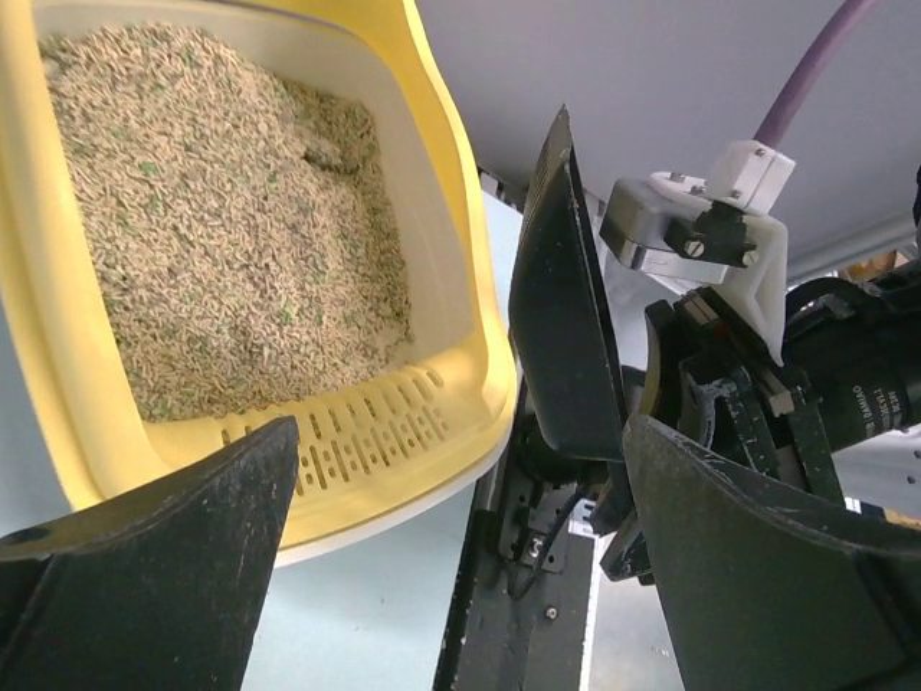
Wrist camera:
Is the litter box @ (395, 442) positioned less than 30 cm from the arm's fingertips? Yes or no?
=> yes
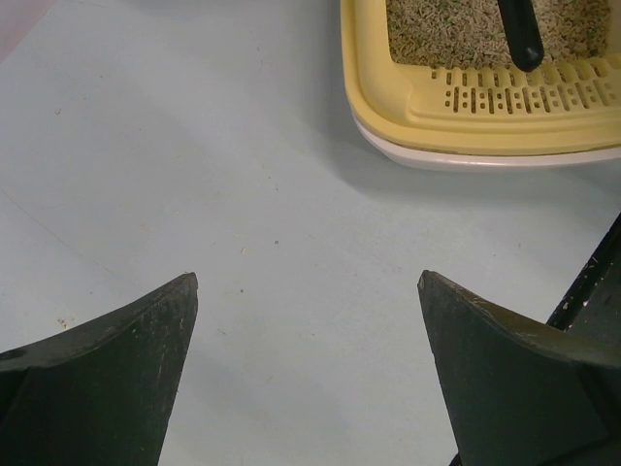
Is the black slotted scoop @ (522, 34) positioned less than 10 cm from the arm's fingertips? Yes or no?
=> no
